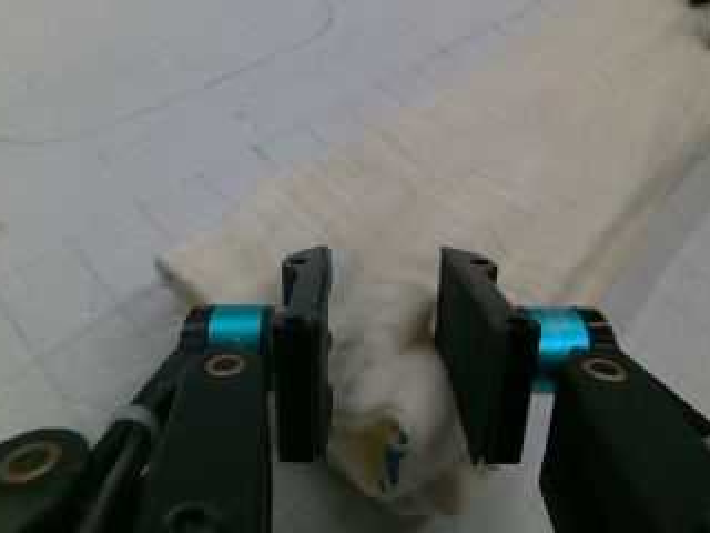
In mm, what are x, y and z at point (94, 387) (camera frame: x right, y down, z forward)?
(-56, 26, 101)

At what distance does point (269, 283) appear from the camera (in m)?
0.104

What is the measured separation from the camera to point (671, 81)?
0.648 feet

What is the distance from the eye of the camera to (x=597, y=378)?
6.7 cm

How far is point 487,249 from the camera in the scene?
121 millimetres

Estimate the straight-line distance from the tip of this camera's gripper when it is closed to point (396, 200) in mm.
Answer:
33

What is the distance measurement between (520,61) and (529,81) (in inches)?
0.57

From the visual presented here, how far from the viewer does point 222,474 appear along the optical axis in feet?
0.158

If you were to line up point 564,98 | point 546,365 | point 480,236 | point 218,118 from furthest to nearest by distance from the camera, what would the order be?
point 564,98 → point 218,118 → point 480,236 → point 546,365

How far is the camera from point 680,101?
0.189 m

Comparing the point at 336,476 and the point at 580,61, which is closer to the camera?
the point at 336,476

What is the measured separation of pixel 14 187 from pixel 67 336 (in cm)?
4.9

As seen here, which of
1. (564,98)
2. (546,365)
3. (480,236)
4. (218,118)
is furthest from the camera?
(564,98)

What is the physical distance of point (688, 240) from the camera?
16.3 centimetres

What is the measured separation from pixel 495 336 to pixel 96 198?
11.1 cm

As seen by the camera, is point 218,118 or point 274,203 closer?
point 274,203

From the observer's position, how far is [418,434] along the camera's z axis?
8.3 cm

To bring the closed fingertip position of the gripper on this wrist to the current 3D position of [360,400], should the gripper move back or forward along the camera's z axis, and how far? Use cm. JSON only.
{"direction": "back", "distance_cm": 2.7}

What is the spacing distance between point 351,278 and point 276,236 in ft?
0.072

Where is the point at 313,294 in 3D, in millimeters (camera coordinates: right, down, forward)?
(-7, 5, 80)

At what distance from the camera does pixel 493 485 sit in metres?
0.105

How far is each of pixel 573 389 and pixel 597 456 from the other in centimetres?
1.0

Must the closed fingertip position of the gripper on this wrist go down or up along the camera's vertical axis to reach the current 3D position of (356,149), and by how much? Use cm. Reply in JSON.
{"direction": "up", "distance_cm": 4.4}

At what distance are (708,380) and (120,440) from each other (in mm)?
146

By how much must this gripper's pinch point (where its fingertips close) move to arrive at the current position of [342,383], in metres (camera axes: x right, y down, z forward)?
(-0.008, 0.014, -0.024)

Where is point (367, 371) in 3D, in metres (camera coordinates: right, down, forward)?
(0.002, 0.020, 0.091)

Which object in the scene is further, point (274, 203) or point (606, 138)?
point (606, 138)
